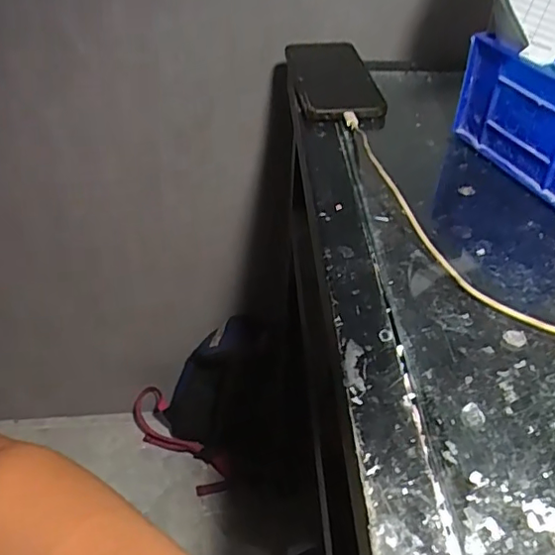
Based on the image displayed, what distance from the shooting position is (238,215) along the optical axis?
0.881m

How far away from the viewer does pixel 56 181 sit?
788 mm

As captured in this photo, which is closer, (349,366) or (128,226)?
(349,366)

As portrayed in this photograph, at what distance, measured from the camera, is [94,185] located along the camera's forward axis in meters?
0.797

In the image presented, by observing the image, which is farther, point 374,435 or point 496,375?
point 496,375

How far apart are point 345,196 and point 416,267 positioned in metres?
0.087

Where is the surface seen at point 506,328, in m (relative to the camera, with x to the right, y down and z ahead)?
(0.134, 0.030, 0.329)

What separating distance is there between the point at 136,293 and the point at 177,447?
0.301m

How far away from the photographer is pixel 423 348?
12.55 inches

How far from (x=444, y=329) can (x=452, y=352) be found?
0.057 ft

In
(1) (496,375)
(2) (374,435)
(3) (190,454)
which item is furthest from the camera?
(3) (190,454)

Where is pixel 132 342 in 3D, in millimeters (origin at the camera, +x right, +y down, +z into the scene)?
(-278, 124, 1078)

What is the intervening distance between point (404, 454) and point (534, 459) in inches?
2.41

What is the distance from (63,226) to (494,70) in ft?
2.190

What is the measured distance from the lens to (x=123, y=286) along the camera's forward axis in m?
0.991

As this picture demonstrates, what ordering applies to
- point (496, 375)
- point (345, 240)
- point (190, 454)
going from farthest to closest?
1. point (190, 454)
2. point (345, 240)
3. point (496, 375)

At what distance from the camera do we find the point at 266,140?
0.759 metres

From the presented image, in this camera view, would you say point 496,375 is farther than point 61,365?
No

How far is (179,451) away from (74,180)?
0.549 metres

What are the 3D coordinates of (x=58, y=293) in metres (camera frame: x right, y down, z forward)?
(-0.386, 0.029, 0.993)

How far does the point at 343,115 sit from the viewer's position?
50.9 centimetres

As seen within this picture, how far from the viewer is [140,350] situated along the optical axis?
1089 mm

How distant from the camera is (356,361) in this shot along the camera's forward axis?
0.311 meters
